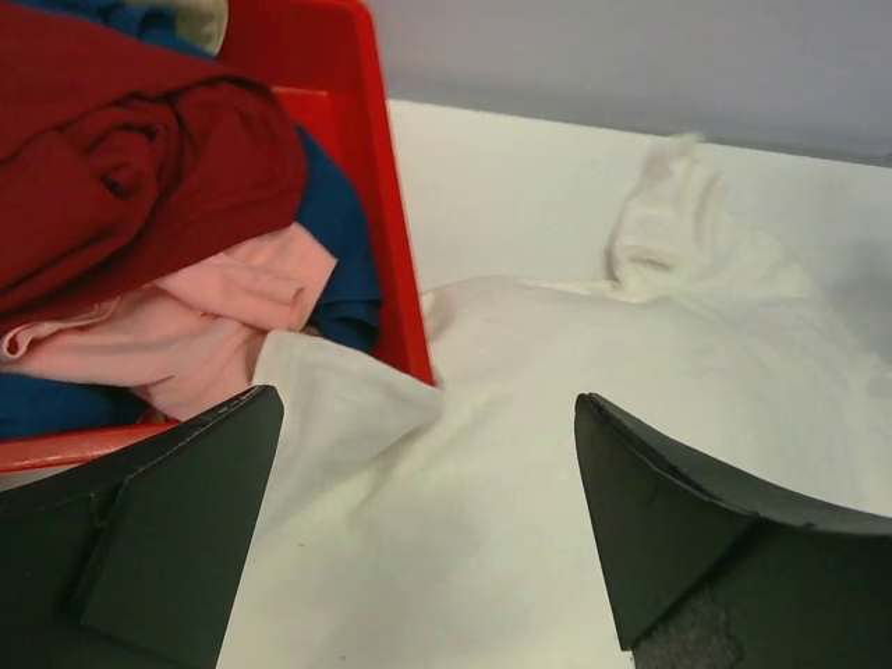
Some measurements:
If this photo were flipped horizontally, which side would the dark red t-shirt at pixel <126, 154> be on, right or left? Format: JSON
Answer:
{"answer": "right"}
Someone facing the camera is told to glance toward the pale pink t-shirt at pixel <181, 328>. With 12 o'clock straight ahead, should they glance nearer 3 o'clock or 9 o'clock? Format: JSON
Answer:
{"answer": "3 o'clock"}
